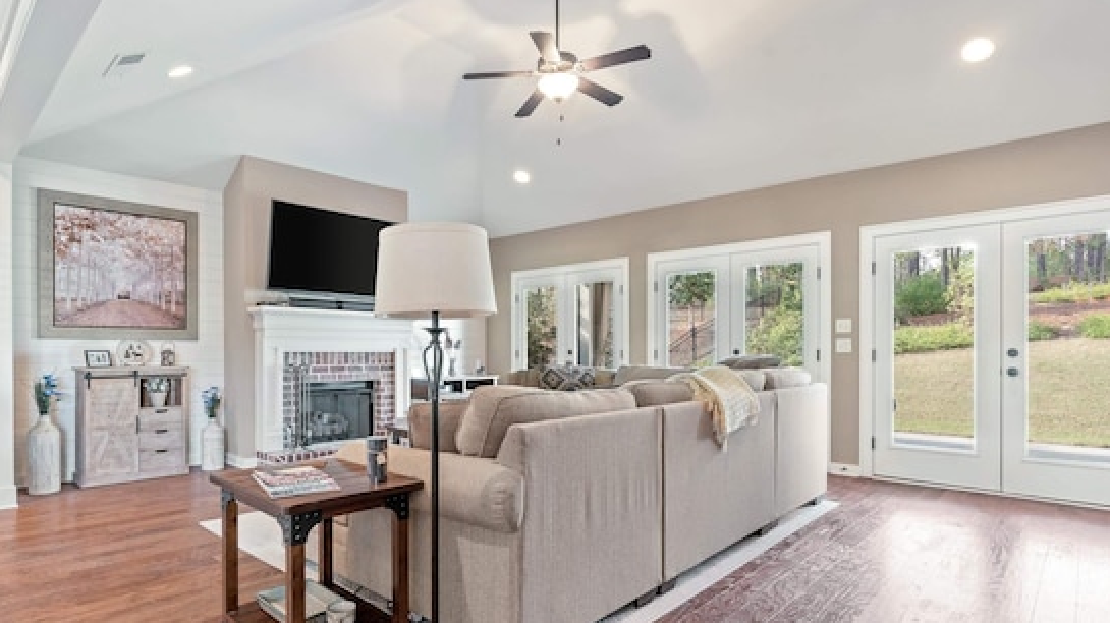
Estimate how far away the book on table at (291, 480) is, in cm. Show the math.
Edge pixels: (257, 484), (334, 479)
Physical span: about 25.7 cm
Span in pixels = sqrt((334 - 257)^2 + (484 - 479)^2) = 77 px
Focal length: about 610 px
Distance = focal length * physical span / span in pixels = 610 * 25.7 / 77 = 203.6 cm
